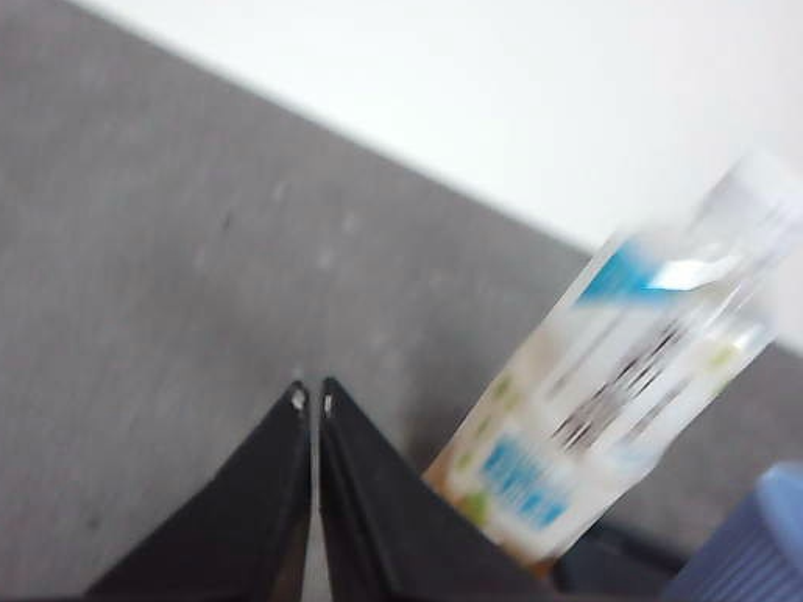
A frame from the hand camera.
how far till the fingertips are even with the bottle near x=663, y=320
Reply in plain English.
=> 107 mm forward.
To grab the bottle near x=663, y=320, do I steer left or right? Reply in plain English.
=> Right, no doubt.
